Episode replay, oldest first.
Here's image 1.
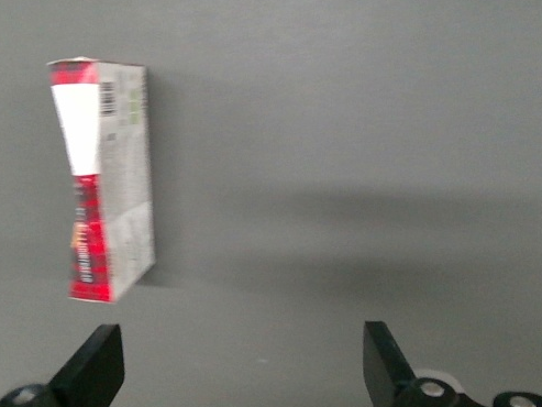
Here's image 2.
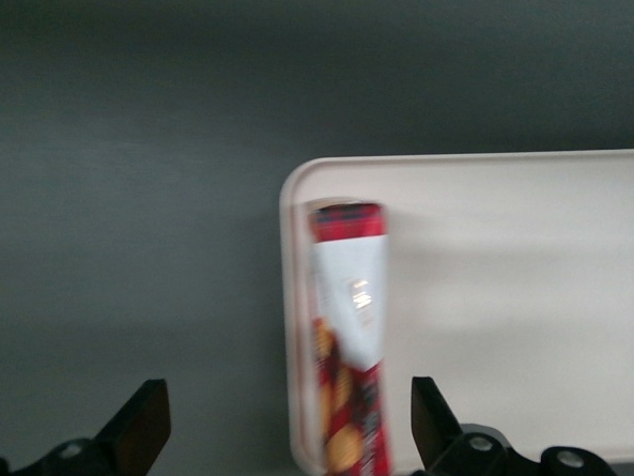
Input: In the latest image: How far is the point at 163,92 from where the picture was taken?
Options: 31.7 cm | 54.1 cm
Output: 31.7 cm
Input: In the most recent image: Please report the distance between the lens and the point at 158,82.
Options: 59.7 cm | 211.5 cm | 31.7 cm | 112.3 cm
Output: 31.7 cm
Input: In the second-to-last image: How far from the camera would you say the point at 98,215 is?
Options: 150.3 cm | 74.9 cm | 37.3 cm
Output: 37.3 cm
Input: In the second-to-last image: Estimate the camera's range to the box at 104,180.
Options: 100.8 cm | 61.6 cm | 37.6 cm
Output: 37.6 cm
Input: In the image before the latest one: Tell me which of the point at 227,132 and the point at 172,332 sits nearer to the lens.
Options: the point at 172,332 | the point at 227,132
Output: the point at 227,132
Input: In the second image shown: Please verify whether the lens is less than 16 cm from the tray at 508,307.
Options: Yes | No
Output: No
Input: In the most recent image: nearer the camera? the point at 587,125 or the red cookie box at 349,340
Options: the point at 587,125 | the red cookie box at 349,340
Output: the red cookie box at 349,340
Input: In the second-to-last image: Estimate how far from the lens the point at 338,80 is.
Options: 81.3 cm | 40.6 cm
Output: 40.6 cm
